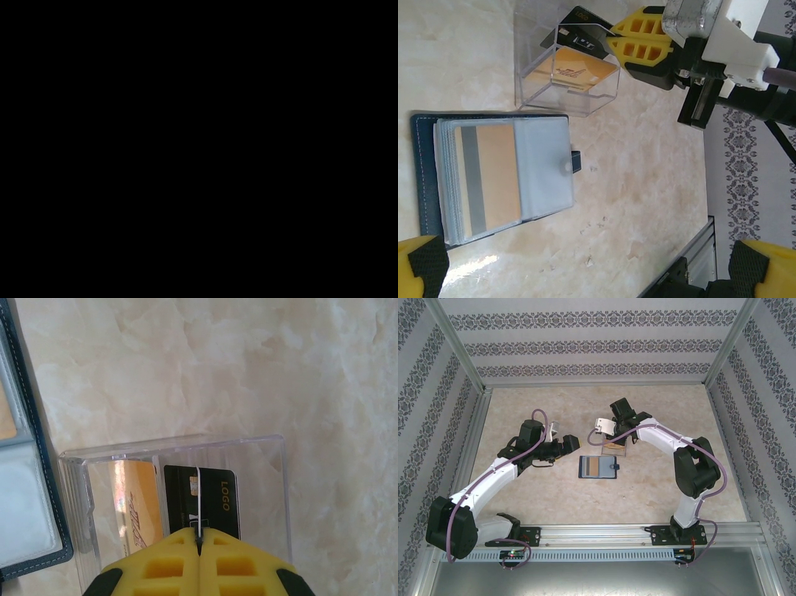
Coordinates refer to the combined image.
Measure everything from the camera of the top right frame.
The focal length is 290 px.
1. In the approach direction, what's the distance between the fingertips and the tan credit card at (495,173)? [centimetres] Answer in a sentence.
In the pointing direction, the distance still to close between the jaws and the tan credit card at (495,173) is 13.8 centimetres.
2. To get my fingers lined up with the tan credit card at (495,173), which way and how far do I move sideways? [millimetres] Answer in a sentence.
The TCP must translate sideways to align with the tan credit card at (495,173), by 78 millimetres left.
